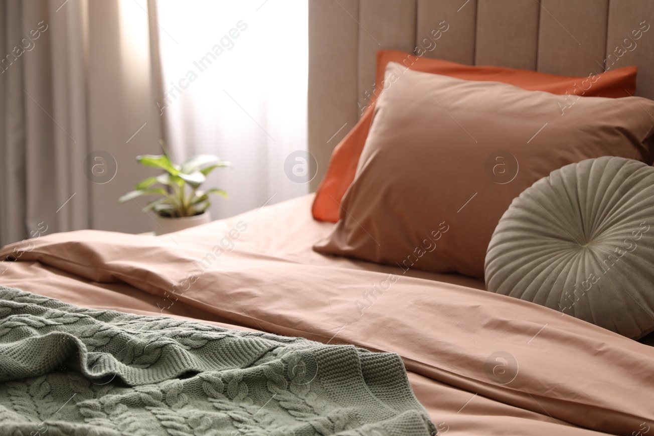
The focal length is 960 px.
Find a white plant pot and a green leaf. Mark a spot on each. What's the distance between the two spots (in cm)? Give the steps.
White plant pot: at (179, 223), depth: about 220.9 cm
Green leaf: at (203, 164), depth: about 222.2 cm
Difference across the image: about 14.7 cm
Depth difference = 222.2 - 220.9 = 1.3 cm
Total distance = sqrt(difference across the image^2 + depth difference^2) = sqrt(14.7^2 + 1.3^2) = 14.8 cm
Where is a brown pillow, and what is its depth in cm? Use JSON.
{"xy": [469, 164], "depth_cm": 157.7}
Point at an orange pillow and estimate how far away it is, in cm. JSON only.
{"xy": [464, 72], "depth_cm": 184.1}
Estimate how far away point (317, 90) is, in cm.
206.0
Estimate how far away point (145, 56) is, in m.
2.499
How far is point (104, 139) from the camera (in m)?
2.509
